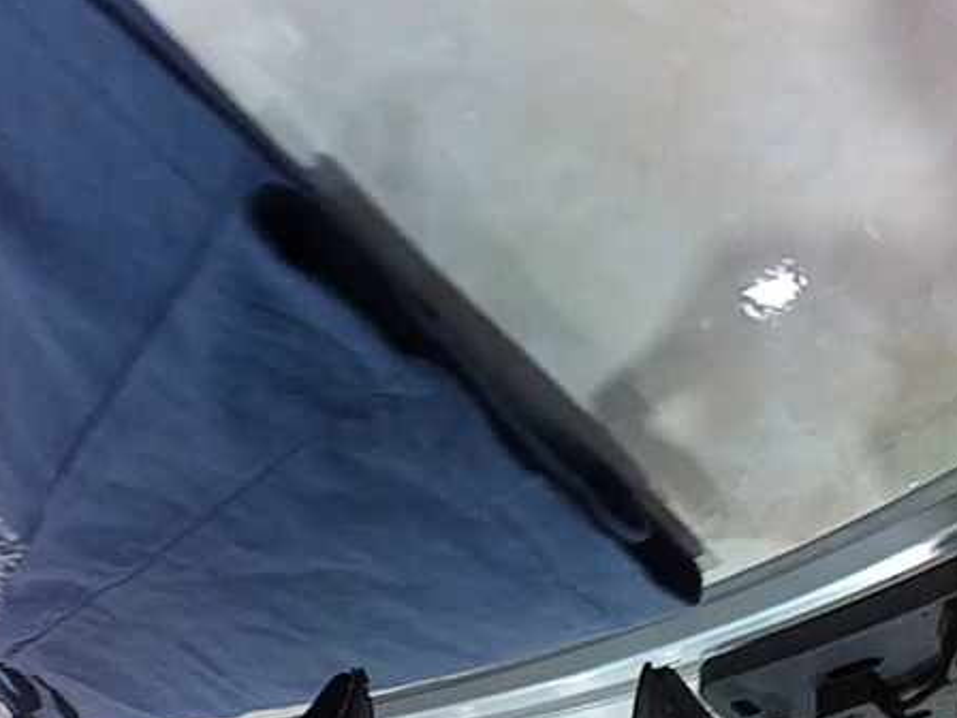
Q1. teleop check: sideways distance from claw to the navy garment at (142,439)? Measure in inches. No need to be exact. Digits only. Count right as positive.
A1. -4

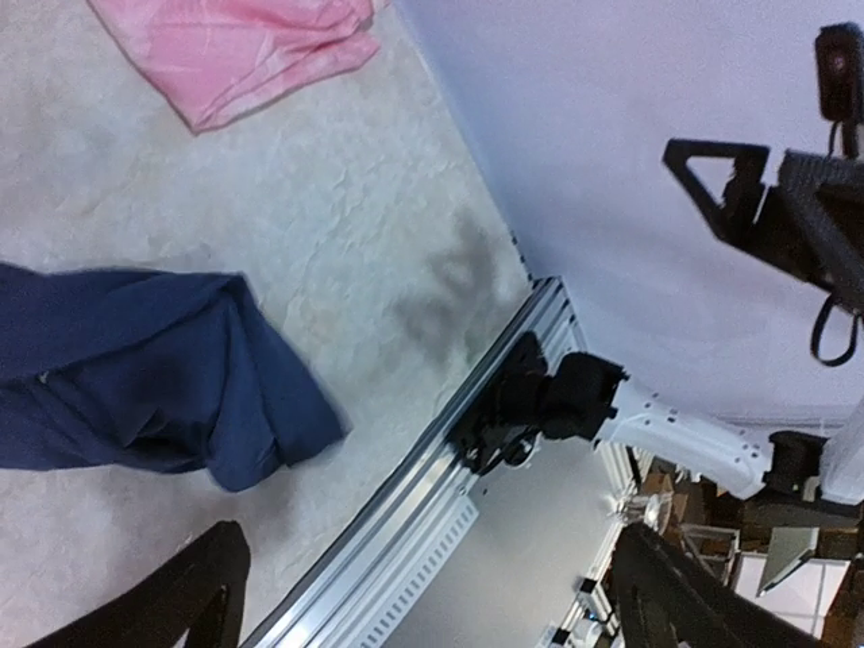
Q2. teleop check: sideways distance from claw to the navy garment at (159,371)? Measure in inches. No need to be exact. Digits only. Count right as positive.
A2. -7

